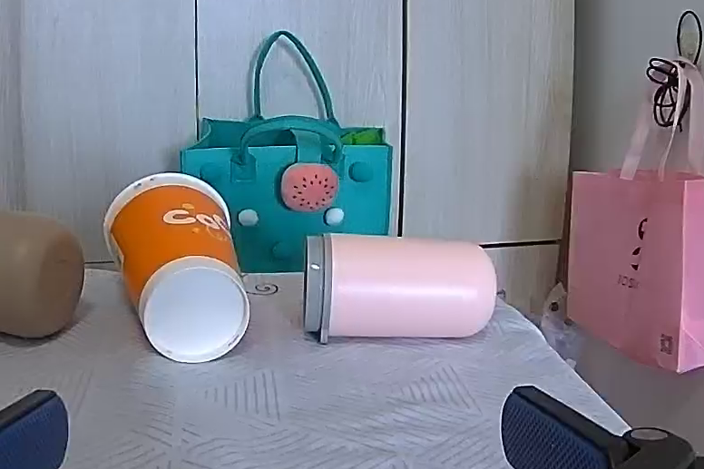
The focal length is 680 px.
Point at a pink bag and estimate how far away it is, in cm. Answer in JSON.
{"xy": [644, 234], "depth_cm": 87.8}
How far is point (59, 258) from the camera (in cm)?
38.0
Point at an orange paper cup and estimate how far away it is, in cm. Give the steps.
Location: (165, 226)
Opposite edges: (127, 290), (232, 246)
Size in pixels = √((232 − 127)² + (290 − 246)²) = 114 px
True size ≈ 6.5 cm
Depth = focal length × true size ÷ size in pixels = 680 × 6.5 ÷ 114 = 38.8 cm
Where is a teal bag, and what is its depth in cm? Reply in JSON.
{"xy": [291, 177], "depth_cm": 91.2}
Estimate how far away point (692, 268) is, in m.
0.77
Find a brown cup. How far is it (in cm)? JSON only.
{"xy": [4, 270], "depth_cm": 36.3}
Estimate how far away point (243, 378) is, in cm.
35.3
